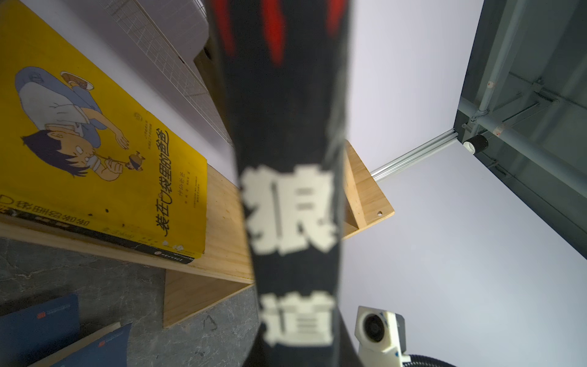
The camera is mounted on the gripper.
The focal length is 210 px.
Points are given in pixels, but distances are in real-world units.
Question: How far from the spot at pixel [465, 258] is the spot at pixel [91, 148]?
Answer: about 873 mm

Question: Tell which is farther away: the spot at pixel [69, 223] or the spot at pixel [465, 258].
Answer: the spot at pixel [465, 258]

Question: In this image, which is closer: the spot at pixel [130, 177] or the spot at pixel [393, 20]?
Answer: the spot at pixel [130, 177]

Question: Tell me how far into the scene the spot at pixel [91, 148] sits, measured from the camera.
Answer: about 170 mm

Question: In this photo, does the spot at pixel [517, 279] lie less than 1000 mm from the point the shot was taken from? Return a boolean.
Answer: true

Question: Are the camera and the spot at pixel [406, 146] less than 2000 mm apart? Return a boolean.
Answer: true

Question: Estimate, in the real 3D scene, the distance from the spot at pixel [517, 279] to the spot at pixel [406, 146].
Answer: about 488 mm

